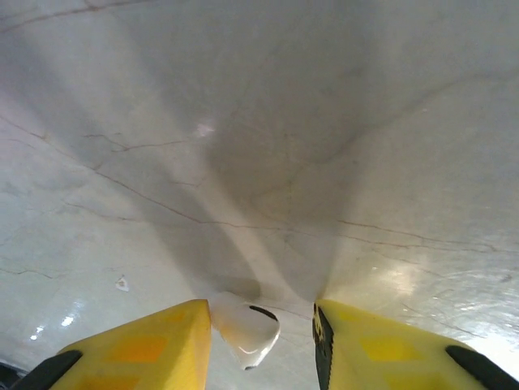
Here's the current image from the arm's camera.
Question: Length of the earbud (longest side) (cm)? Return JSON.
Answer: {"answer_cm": 2.2}

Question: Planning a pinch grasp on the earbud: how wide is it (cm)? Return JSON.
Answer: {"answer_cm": 1.6}

